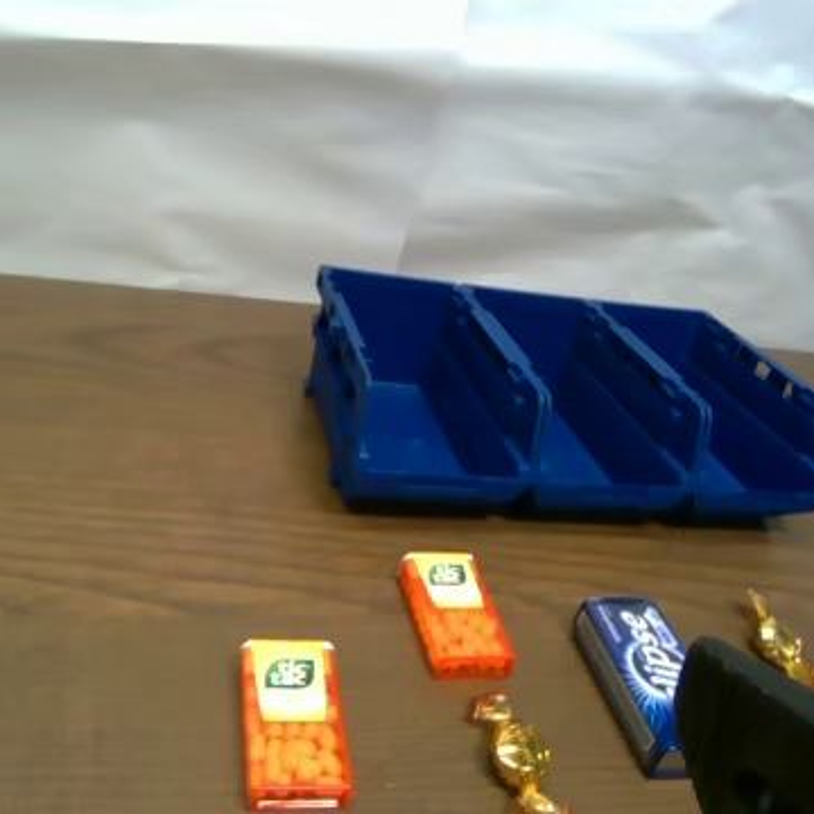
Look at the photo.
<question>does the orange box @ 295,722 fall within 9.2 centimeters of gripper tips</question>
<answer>No</answer>
